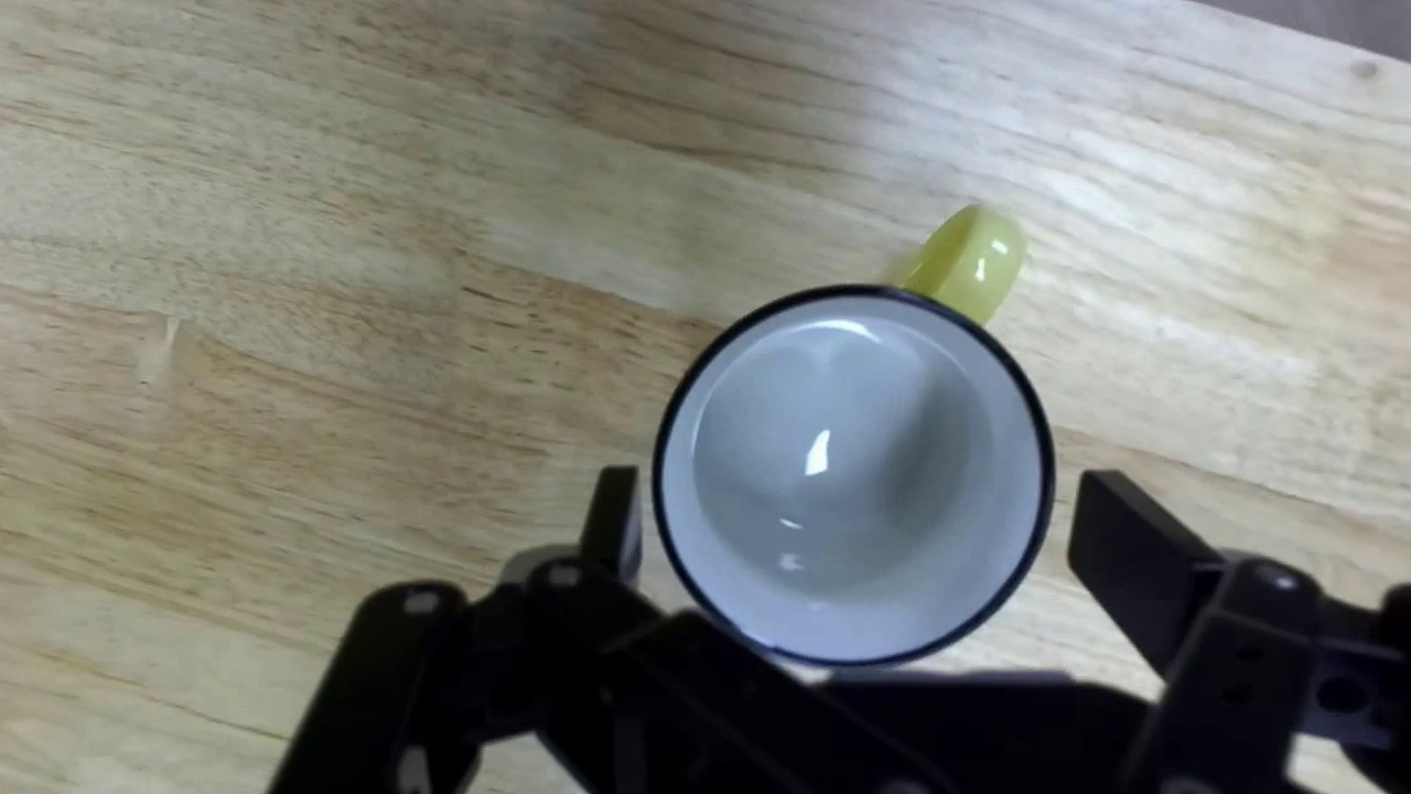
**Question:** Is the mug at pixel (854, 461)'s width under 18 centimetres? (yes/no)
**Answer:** Yes.

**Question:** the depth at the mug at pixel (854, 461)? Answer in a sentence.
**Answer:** The mug at pixel (854, 461) is at a depth of 27.8 centimetres.

